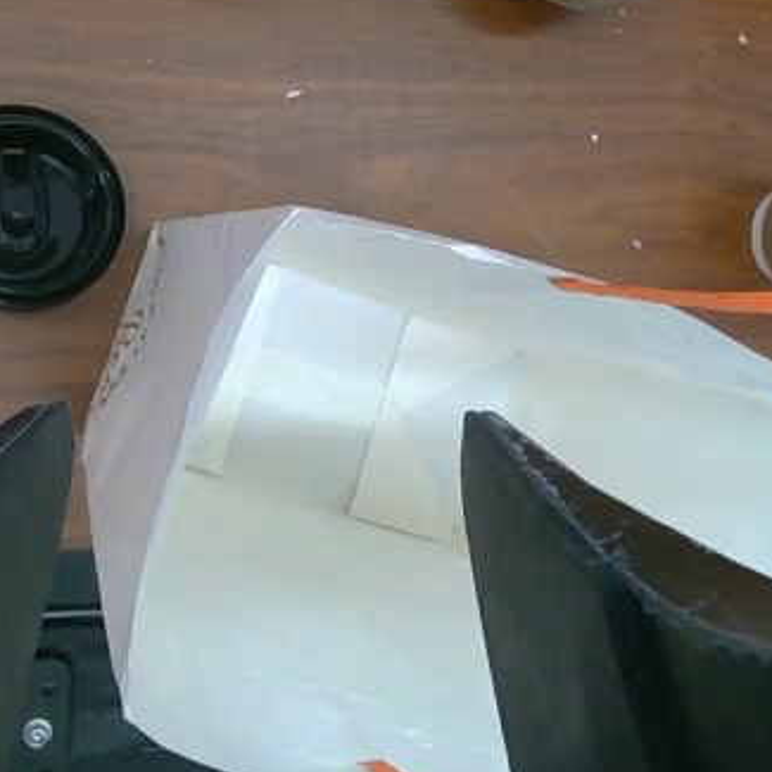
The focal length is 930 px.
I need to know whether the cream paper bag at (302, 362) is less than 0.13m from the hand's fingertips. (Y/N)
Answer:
N.
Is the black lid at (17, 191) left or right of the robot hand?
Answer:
Left.
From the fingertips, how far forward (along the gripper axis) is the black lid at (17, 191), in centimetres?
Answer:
22.5cm.
